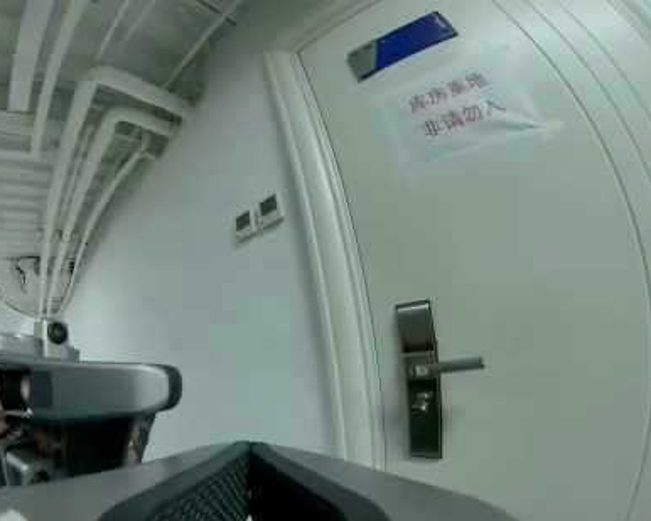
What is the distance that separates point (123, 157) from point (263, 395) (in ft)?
5.239

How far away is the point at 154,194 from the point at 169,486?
5.020ft

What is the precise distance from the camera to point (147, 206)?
1247 mm

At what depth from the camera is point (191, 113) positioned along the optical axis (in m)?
1.103

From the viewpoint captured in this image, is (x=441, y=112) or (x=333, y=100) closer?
(x=441, y=112)

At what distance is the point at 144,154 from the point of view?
45.81 inches

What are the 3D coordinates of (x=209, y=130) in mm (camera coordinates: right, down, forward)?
(-457, -575, 997)

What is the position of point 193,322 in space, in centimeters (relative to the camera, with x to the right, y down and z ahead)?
(-52.4, 23.7, 90.2)

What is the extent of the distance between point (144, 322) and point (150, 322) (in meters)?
0.103

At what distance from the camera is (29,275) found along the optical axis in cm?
196.3

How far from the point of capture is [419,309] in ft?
1.704

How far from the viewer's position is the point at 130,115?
3.126 ft

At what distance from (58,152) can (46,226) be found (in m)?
0.910

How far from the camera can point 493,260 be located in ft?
1.557

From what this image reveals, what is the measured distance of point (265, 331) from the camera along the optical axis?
2.341 ft

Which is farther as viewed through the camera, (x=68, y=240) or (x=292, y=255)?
(x=68, y=240)

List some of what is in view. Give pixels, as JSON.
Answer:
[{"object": "paper notice", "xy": [457, 110]}]

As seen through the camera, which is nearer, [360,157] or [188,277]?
[360,157]
